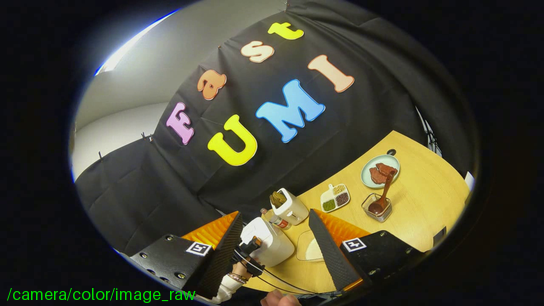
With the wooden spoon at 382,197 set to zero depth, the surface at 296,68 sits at 356 mm.
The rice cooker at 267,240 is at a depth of 456 mm.
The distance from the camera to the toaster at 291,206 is 635 mm.
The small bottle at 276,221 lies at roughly 663 mm from the camera.
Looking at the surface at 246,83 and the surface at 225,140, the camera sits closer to the surface at 246,83.
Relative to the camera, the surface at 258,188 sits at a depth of 1000 mm.
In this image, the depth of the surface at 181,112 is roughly 821 mm.
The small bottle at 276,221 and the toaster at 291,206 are 139 mm apart.
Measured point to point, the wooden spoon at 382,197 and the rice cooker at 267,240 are 463 mm apart.
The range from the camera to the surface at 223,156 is 914 mm.
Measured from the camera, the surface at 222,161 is 934 mm away.
